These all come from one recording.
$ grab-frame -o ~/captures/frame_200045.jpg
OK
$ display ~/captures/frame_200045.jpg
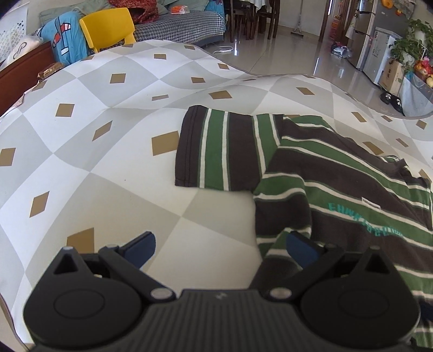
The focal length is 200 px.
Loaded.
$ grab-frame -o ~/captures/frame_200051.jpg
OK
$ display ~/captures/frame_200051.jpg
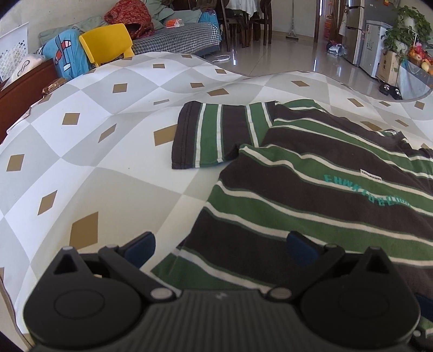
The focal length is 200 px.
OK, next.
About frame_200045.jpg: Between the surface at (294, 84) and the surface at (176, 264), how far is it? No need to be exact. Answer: 55 cm
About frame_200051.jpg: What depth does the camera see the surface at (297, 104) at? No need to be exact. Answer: 33 cm
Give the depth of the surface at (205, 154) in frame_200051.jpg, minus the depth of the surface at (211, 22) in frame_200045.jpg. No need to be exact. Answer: -112 cm
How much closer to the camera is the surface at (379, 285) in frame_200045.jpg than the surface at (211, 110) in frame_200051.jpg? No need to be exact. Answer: 29 cm
